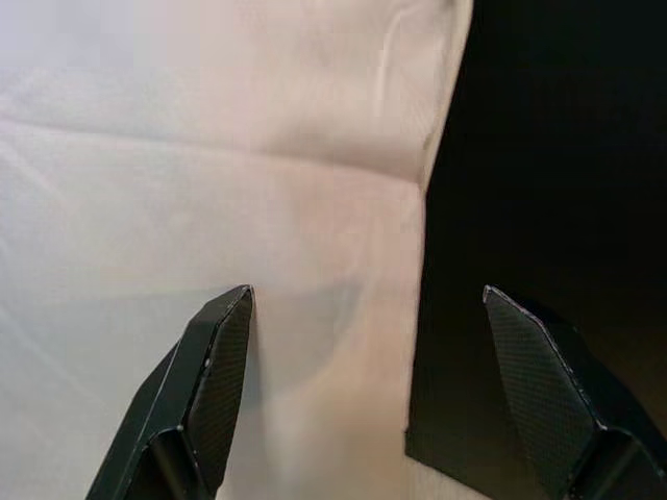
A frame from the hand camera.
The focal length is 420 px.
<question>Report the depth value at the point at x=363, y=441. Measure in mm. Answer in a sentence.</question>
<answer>From where the picture was taken, the point at x=363, y=441 is about 120 millimeters away.</answer>
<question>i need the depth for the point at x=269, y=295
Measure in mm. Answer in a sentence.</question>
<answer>The z-distance from the camera to the point at x=269, y=295 is 112 millimeters.</answer>
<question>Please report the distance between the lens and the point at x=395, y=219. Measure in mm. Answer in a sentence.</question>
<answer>Looking through the camera, the point at x=395, y=219 is about 119 millimeters away.</answer>
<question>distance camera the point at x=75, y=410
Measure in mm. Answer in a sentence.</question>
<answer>The scene depth at the point at x=75, y=410 is 113 millimeters.</answer>
